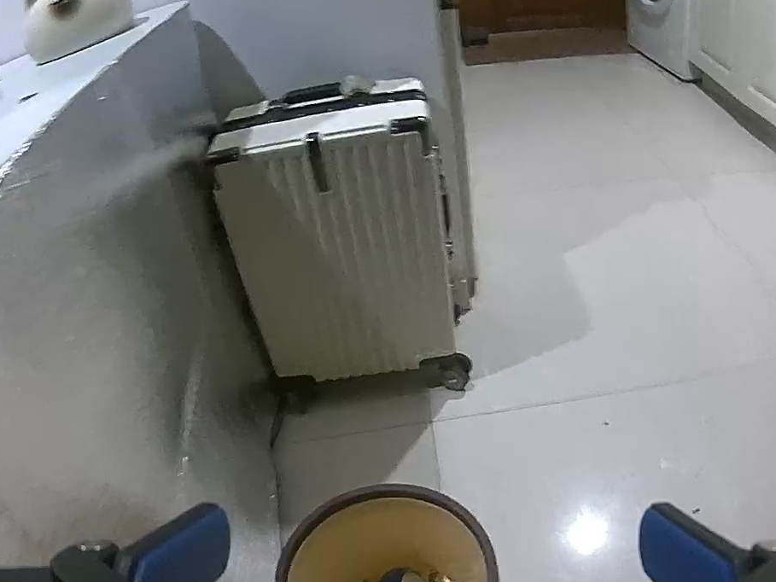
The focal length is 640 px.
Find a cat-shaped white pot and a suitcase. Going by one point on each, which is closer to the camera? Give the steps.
Cat-shaped white pot: at (90, 8), depth ≈ 68.9 cm
Suitcase: at (332, 204), depth ≈ 91.4 cm
Compare the depths: 68.9 < 91.4
Closer to the camera: cat-shaped white pot
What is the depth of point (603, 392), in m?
1.145
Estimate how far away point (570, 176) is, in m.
1.759
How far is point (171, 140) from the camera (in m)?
0.750
